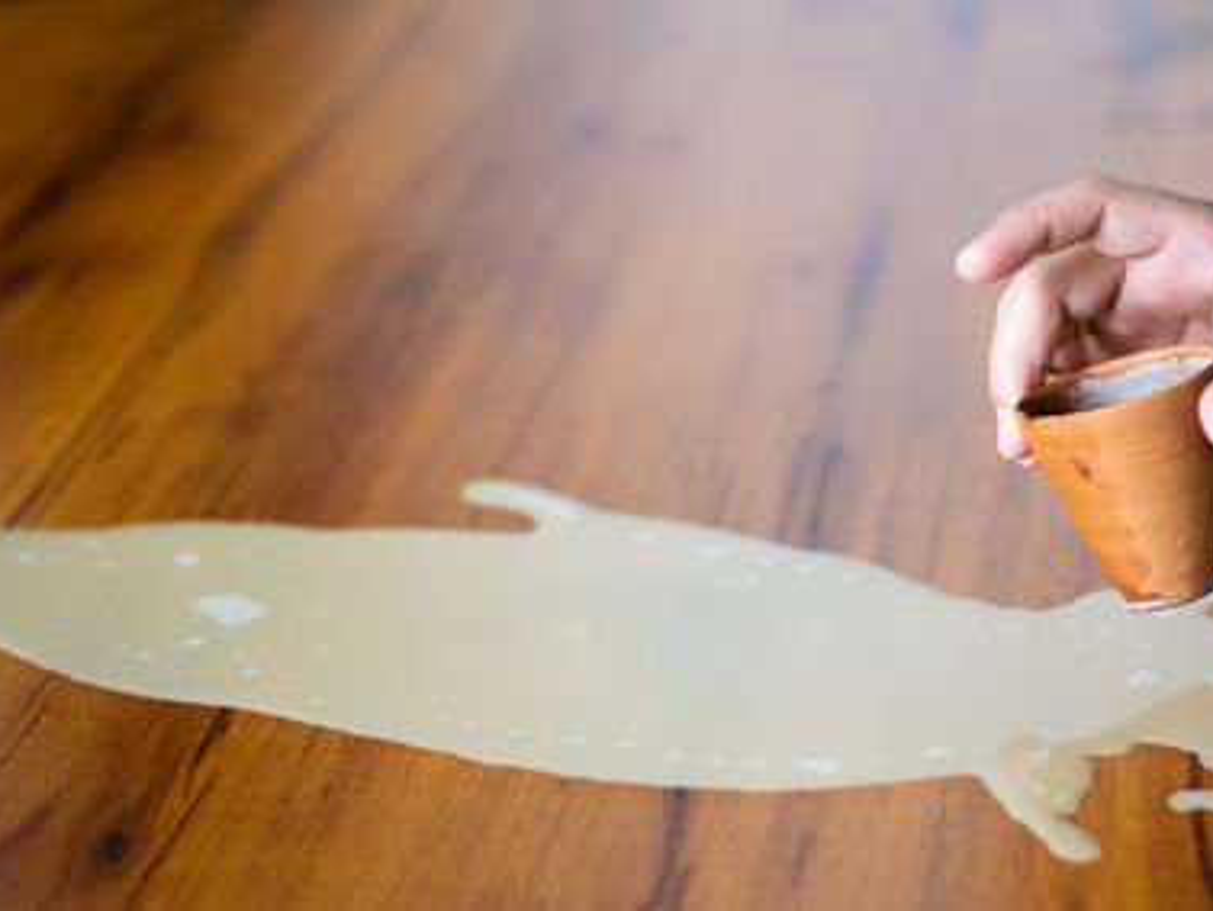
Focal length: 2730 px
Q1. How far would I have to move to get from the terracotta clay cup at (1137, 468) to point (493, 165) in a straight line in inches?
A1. Roughly 18.4 in.

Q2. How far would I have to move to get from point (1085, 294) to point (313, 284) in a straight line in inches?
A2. Roughly 13.4 in.

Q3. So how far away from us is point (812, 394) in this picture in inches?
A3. Roughly 40.6 in.

